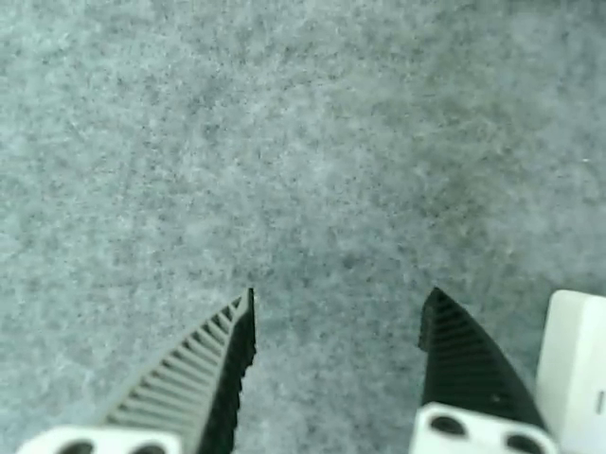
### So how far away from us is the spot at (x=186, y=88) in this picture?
131 millimetres.

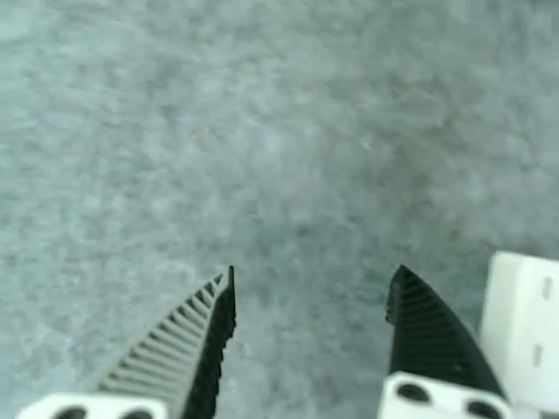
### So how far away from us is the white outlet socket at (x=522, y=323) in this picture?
111 millimetres.

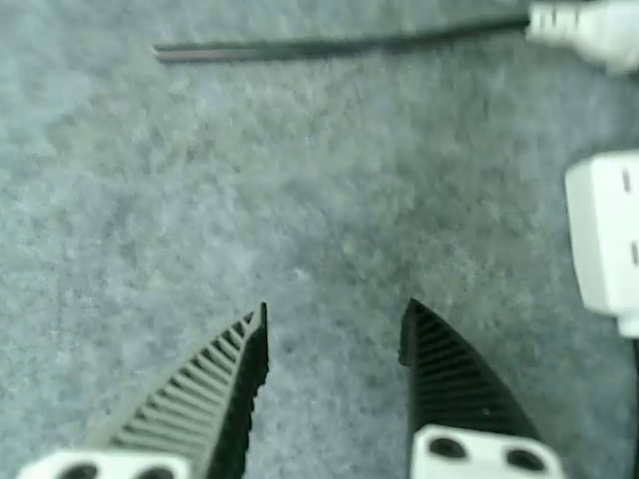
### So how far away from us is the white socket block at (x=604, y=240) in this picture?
118 millimetres.

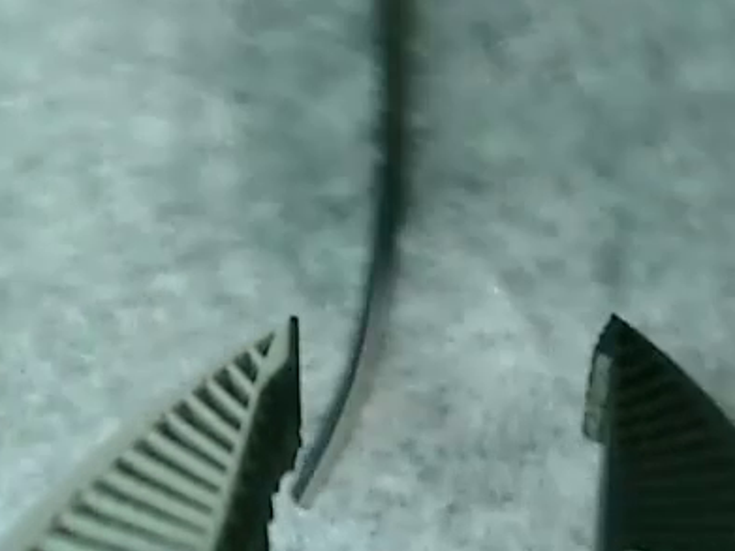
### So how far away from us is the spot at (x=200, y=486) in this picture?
94 millimetres.

